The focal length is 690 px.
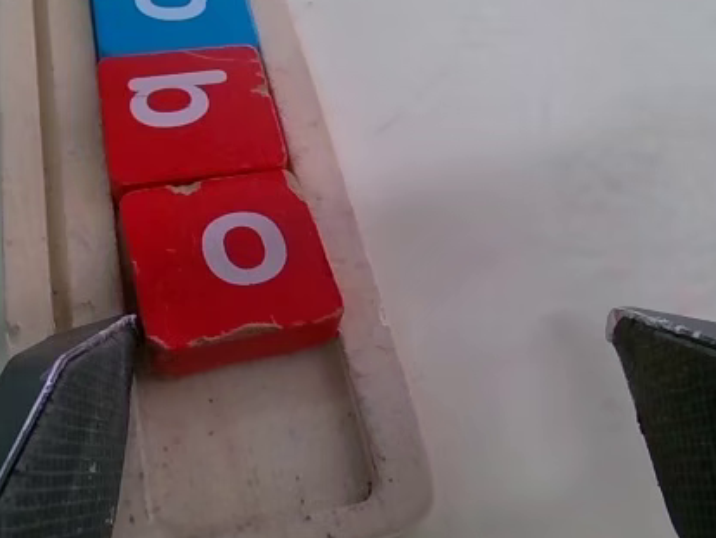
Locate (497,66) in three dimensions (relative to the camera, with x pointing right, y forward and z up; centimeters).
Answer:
(3.1, 16.1, 4.6)

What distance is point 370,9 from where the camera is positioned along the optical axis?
0.161 metres

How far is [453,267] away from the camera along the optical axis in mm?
129

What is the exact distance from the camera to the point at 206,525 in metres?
0.094

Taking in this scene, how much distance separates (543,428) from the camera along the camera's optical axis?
11.5 centimetres

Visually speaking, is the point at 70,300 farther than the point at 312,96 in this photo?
No

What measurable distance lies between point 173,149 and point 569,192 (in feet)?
0.263

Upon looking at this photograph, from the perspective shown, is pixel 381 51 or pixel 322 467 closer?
pixel 322 467

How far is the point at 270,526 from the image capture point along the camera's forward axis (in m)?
0.096

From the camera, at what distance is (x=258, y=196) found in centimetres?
11.5

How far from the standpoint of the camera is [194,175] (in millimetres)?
115

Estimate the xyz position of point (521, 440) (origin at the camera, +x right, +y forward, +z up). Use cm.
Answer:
(2.6, 11.3, -2.8)

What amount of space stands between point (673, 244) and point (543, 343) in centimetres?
4.0

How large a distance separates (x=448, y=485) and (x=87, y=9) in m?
0.118

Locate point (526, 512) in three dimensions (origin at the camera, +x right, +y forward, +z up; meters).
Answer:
(0.026, 0.106, -0.037)

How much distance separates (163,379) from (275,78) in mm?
68

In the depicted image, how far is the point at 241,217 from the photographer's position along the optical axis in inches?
4.42

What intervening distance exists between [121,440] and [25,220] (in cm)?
4.6

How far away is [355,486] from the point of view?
0.335 ft

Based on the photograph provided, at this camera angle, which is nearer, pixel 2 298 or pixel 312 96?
pixel 2 298

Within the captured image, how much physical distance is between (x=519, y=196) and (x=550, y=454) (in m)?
0.053
